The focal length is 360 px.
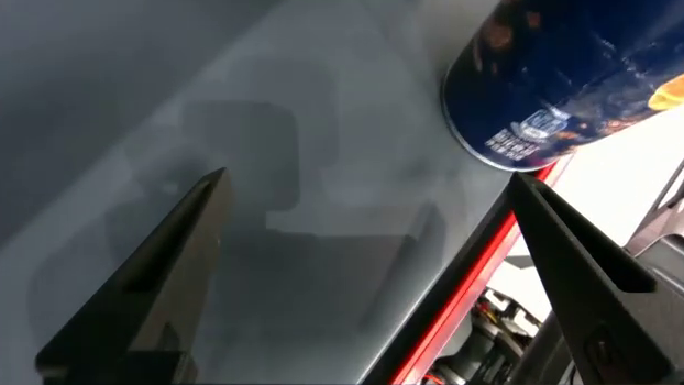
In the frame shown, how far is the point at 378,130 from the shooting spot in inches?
6.16

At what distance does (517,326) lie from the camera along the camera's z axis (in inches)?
36.59

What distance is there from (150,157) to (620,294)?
0.158 m

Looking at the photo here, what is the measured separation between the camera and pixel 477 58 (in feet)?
0.440

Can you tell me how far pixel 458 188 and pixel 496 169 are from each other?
0.074 feet

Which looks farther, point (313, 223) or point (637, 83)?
point (313, 223)

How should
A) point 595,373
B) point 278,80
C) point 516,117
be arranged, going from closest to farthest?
1. point 595,373
2. point 516,117
3. point 278,80

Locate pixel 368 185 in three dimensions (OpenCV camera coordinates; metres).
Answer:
(0.011, -0.003, 0.149)

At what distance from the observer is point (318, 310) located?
13.5cm

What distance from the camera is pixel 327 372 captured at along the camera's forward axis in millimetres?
130

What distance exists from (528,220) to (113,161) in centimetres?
15.5

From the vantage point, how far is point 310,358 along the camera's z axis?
13.1 cm

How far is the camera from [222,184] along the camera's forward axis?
11.6cm

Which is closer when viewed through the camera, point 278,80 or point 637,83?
point 637,83

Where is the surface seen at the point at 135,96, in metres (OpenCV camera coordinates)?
(-0.087, -0.041, 0.153)

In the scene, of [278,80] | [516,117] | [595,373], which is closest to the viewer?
[595,373]

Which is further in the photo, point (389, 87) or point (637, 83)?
point (389, 87)

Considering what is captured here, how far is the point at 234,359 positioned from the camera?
0.129m

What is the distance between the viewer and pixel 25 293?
0.427ft

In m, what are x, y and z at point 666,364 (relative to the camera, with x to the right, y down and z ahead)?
(0.059, 0.031, 0.065)

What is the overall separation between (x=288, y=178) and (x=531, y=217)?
89mm

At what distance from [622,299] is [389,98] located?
113 millimetres

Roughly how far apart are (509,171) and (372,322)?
92 mm
